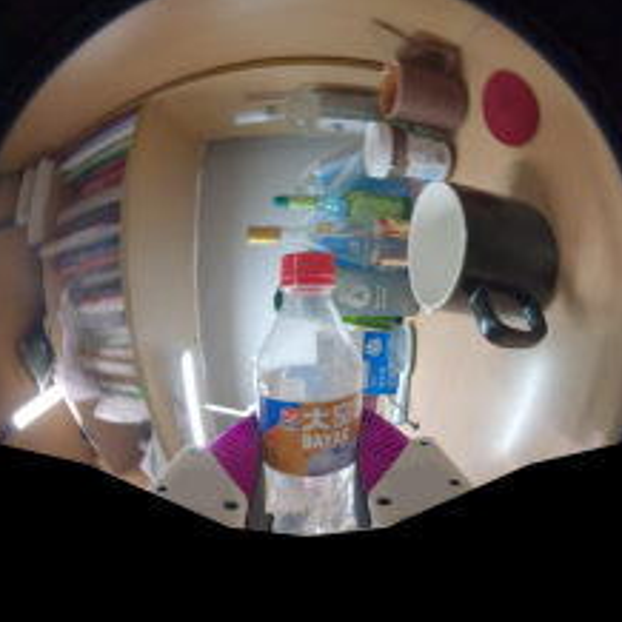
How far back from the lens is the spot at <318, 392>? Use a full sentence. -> In this image, the depth of the spot at <318, 392> is roughly 9.3 centimetres.
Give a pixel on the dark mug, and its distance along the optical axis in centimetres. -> <469, 243>, 10.5 centimetres
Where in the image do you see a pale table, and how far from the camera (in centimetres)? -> <489, 392>, 18.6 centimetres
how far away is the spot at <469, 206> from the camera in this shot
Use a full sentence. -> From where the picture was taken, the spot at <469, 206> is about 10.5 centimetres away.
